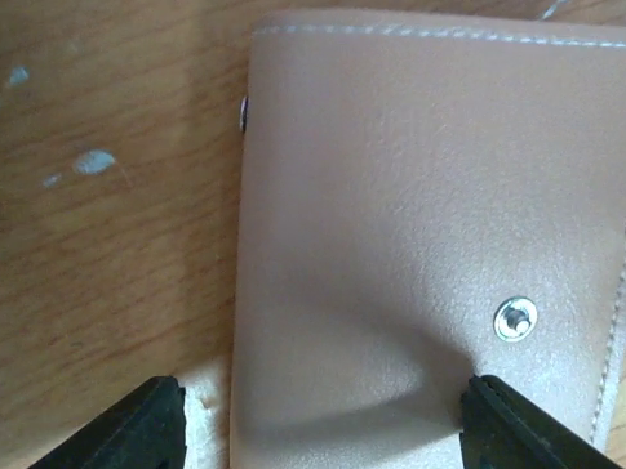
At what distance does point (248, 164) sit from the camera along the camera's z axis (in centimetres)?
8.6

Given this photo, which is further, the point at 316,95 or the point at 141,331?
the point at 141,331

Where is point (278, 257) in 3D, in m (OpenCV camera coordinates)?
(-0.006, 0.004, 0.086)

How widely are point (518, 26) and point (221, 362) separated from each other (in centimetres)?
8.5

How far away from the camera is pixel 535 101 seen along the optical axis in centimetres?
8.6

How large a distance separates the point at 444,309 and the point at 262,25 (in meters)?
0.058

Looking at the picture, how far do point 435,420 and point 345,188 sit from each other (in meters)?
0.049

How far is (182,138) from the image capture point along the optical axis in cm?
9.5

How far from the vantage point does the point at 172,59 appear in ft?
0.300

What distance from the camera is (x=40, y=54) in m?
0.084

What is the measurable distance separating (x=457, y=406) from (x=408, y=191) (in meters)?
0.043

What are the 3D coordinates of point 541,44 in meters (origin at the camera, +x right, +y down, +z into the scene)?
(0.039, -0.032, 0.084)

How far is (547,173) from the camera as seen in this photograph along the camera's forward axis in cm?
8.9

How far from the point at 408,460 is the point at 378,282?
0.123 feet

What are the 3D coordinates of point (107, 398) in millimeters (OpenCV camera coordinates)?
(-41, 33, 101)

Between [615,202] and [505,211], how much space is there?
0.87 inches

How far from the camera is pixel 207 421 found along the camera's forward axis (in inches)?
4.29

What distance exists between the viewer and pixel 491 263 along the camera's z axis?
0.299ft

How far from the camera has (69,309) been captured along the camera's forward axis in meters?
0.095

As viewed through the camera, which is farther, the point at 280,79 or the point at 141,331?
the point at 141,331
